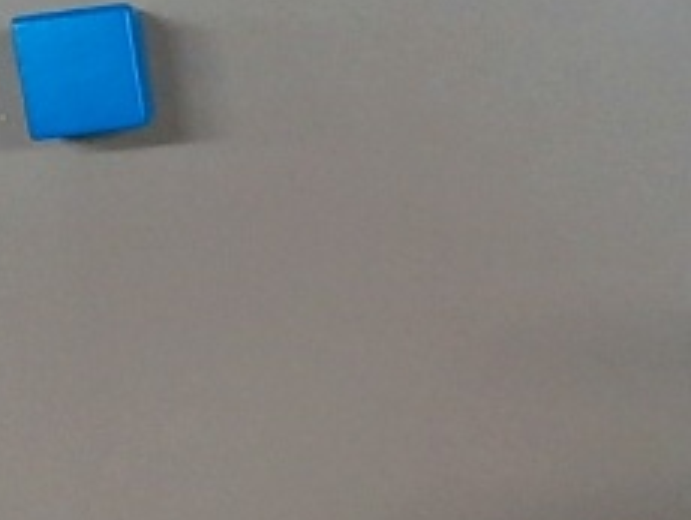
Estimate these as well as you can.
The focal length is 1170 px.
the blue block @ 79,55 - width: 52 mm.
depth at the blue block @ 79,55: 476 mm.
